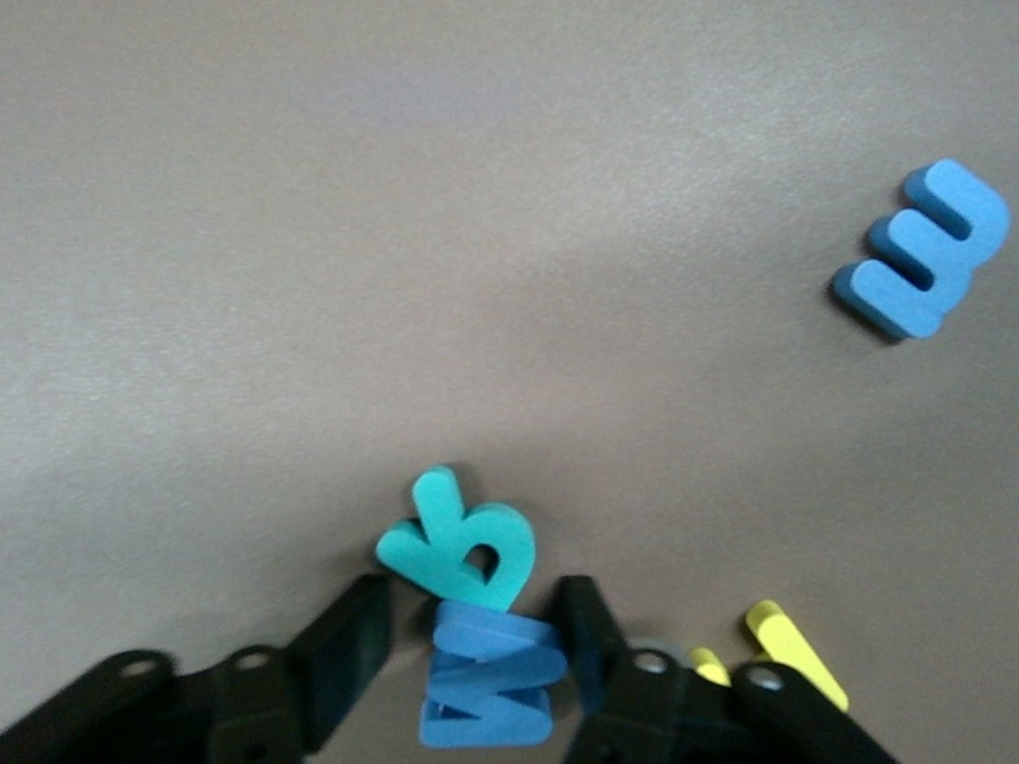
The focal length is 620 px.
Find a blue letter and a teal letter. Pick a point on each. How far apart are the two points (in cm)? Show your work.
Blue letter: pixel (491, 688), depth ~ 14.1 cm
Teal letter: pixel (460, 545), depth ~ 14.1 cm
Offset across the image ~ 3.4 cm
Depth offset = 14.1 - 14.1 = 0.0 cm
Distance = sqrt(offset across the image**2 + depth offset**2) = sqrt(3.4**2 + 0.0**2) = 3.4 cm
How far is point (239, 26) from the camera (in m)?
0.14
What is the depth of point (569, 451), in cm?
14.9
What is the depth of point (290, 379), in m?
0.15
